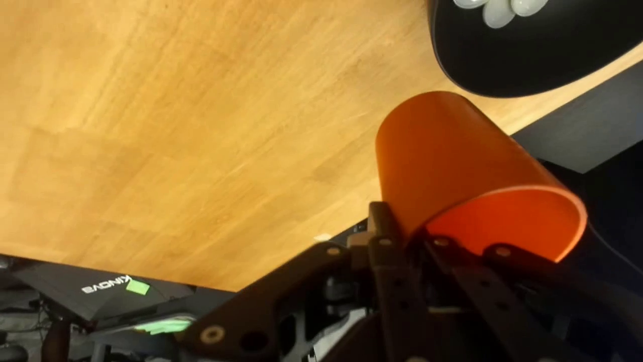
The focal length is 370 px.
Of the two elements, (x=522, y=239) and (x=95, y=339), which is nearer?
(x=522, y=239)

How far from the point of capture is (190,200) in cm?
45.7

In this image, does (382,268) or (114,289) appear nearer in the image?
(382,268)

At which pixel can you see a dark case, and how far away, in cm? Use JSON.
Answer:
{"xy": [91, 297], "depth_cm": 159.0}

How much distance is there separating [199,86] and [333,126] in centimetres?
13.7

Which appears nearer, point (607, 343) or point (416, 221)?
point (607, 343)

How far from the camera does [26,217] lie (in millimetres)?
439

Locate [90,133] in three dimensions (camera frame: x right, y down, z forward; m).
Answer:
(-0.219, -0.046, 0.347)

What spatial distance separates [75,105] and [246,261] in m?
0.383

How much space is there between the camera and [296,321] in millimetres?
103

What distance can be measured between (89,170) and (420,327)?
40.9 centimetres

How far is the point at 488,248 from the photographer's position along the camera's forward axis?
0.124m

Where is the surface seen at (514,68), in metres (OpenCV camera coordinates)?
(0.152, -0.091, 0.292)

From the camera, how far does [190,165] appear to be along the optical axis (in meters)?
0.404

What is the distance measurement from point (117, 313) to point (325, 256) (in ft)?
6.574

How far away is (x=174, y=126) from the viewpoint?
1.162ft

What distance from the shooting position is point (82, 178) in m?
0.396

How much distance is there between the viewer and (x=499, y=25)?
0.294 m
